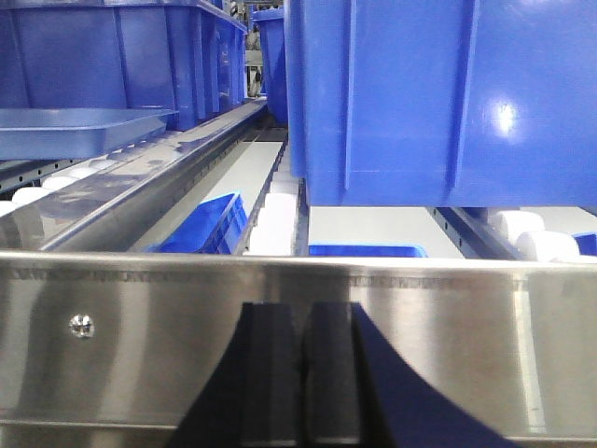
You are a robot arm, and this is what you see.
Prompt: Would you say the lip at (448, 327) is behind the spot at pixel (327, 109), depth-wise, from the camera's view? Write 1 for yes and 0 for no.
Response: 0

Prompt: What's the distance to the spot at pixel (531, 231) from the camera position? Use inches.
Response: 10.3 inches

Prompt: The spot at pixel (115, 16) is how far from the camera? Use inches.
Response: 23.5 inches

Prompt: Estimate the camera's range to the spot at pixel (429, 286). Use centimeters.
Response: 16.0 centimeters

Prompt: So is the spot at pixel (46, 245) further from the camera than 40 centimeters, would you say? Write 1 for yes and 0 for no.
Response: 0

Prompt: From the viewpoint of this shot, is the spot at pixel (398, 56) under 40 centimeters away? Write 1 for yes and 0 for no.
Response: 1

